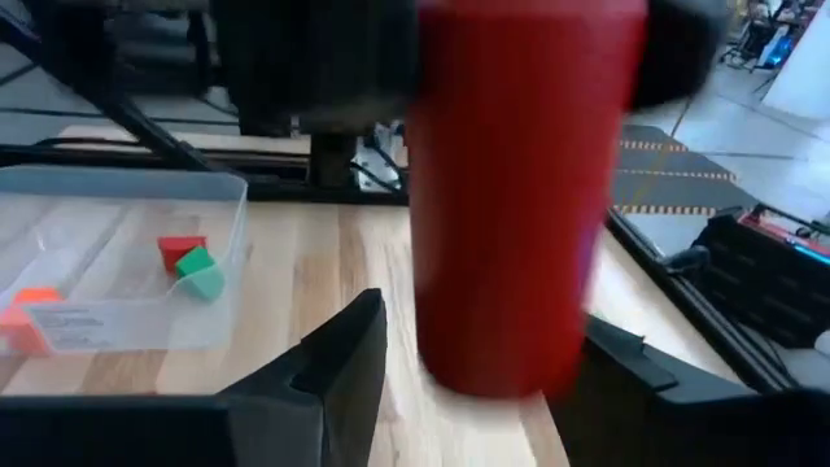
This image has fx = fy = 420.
Which way do you shift the gripper sideways to widen the gap between it and the orange square brick at pixel (27,343)?
1) right
2) left
Answer: 1
What horizontal direction, left or right, takes the orange square brick at pixel (27,343) to the red block at pixel (174,245) in this picture?
1) right
2) left
Answer: 1
The red block at pixel (174,245) is the goal: which vertical direction on screen gets the orange square brick at pixel (27,343) there?
1) up
2) down
Answer: 1
Determine whether a 300mm forward translation of the gripper moves the fingertips beyond the point level with the orange square brick at pixel (27,343).
1) No
2) Yes
Answer: 2
